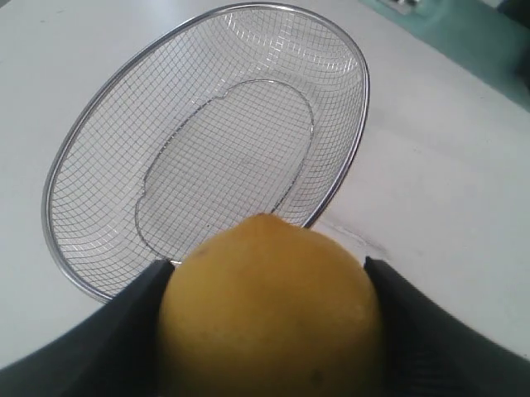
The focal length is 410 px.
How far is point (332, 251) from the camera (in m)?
0.100
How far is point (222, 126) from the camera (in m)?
0.398
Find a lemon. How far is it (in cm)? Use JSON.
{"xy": [269, 310], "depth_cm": 8.4}
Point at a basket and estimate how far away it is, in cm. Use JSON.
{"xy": [83, 149], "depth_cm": 33.4}
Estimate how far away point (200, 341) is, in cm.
8.3
